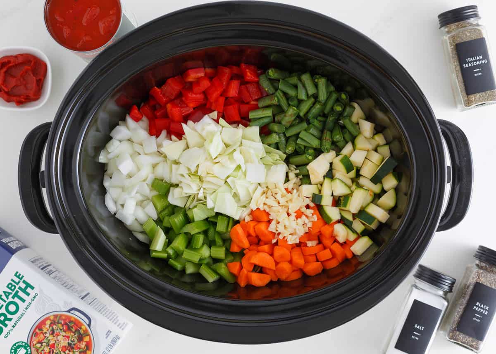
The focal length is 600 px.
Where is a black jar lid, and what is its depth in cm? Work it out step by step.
Pixel: (435, 278)
Edge pixels: (416, 270), (453, 286)
Size in pixels = sqrt((453 - 416)^2 + (286 - 270)^2) = 40 px
True size: about 4.2 cm
Distance from the camera = focal length * true size / size in pixels = 600 * 4.2 / 40 = 63.0 cm
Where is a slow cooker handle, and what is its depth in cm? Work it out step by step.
Pixel: (457, 175)
Edge pixels: (455, 225), (457, 126)
Size in pixels = sqrt((457 - 455)^2 + (225 - 126)^2) = 99 px
True size: about 9.8 cm
Distance from the camera = focal length * true size / size in pixels = 600 * 9.8 / 99 = 59.4 cm
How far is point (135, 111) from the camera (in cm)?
63.8
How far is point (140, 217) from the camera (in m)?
0.638
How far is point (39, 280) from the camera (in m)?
0.639
